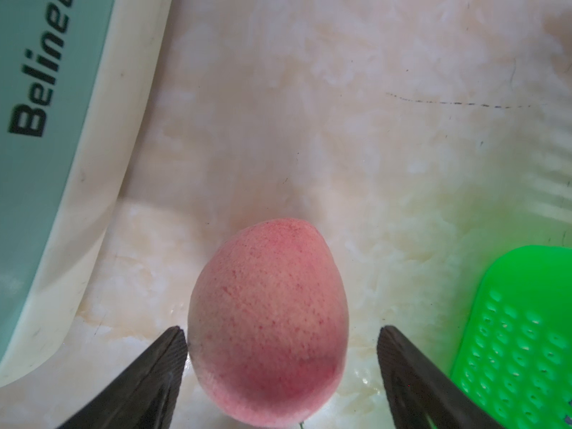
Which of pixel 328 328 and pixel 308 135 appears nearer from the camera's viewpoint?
pixel 328 328

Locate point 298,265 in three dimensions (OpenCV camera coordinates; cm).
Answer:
(0.5, 1.8, 9.0)

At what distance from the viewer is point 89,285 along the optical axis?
13.0 centimetres

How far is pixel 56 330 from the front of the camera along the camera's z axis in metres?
0.107

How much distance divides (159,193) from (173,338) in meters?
0.071

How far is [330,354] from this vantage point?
0.084m

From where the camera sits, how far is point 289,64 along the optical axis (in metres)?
0.127

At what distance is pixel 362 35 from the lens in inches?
5.15

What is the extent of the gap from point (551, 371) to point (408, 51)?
0.165 m

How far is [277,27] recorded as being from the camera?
12.4 centimetres

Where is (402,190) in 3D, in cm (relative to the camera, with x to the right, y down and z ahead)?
(7.1, -1.4, 14.9)

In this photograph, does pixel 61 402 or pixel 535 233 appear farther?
pixel 535 233

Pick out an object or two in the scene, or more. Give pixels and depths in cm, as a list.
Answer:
- pink peach [267, 322]: 8.0 cm

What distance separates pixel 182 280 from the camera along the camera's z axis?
5.43 inches

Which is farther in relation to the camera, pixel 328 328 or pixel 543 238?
pixel 543 238

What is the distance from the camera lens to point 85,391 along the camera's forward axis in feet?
0.460

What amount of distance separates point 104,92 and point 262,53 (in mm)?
78

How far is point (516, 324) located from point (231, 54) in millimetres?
205
